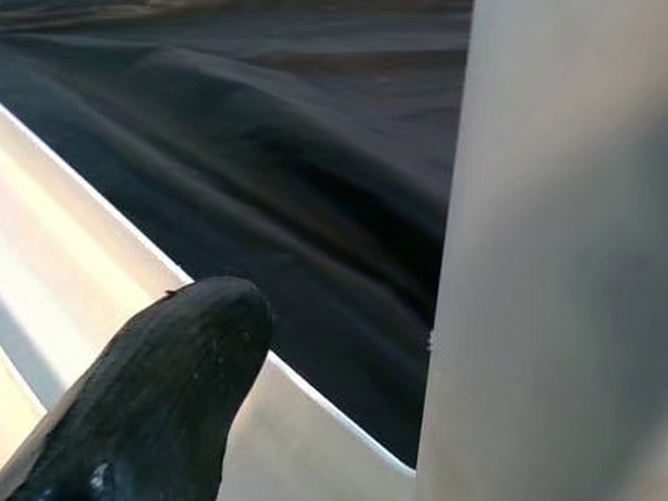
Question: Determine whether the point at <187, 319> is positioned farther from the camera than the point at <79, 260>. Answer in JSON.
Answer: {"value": false}

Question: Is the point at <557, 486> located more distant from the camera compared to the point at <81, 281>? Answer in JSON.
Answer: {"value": false}

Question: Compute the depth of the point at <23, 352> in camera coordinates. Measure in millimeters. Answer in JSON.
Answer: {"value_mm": 172}

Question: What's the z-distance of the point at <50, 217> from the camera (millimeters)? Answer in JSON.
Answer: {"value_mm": 214}

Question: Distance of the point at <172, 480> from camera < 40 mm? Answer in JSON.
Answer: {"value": false}

